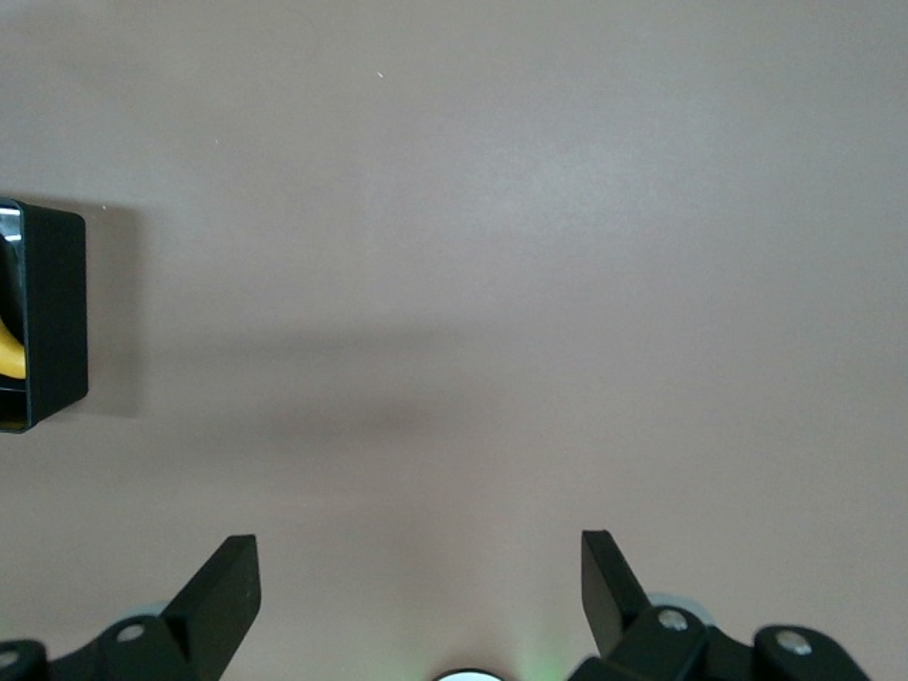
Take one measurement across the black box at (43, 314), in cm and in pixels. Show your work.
Real size ≈ 22.5 cm
Endpoints: (43, 207), (43, 419)
Size in the image = 419 − 207 = 212 px
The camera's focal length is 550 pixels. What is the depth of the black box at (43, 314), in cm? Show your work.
Distance from the camera = focal length × real size ÷ size in the image = 550 × 22.5 ÷ 212 = 58.4 cm
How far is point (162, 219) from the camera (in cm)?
63.0
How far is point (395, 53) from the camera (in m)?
0.591
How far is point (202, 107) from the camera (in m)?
0.606
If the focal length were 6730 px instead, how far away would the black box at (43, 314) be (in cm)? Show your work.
Distance from the camera = focal length × real size ÷ size in the image = 6730 × 22.5 ÷ 212 = 714.3 cm
